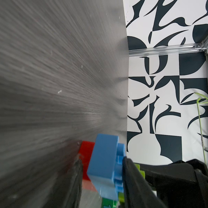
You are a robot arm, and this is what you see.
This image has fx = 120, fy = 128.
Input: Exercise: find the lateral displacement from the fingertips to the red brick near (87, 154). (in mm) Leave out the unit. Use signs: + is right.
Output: -13
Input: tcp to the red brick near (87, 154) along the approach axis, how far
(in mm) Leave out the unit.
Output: 12
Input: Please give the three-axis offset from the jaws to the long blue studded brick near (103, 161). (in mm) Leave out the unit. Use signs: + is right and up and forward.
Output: +1, +12, -6
